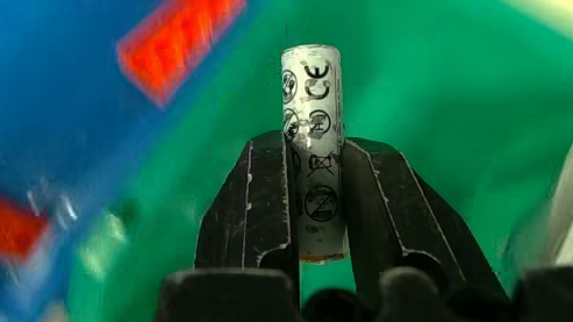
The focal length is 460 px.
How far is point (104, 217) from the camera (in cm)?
11.9
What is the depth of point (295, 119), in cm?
9.9
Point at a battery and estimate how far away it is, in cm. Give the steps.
Location: (312, 66)
Endpoints: (310, 44), (317, 262)
Size in pixels = sqrt((317 - 310)^2 + (262 - 44)^2) = 218 px
Real size ≈ 4.7 cm
Distance = focal length * real size / size in pixels = 460 * 4.7 / 218 = 9.9 cm
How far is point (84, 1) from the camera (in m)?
0.210
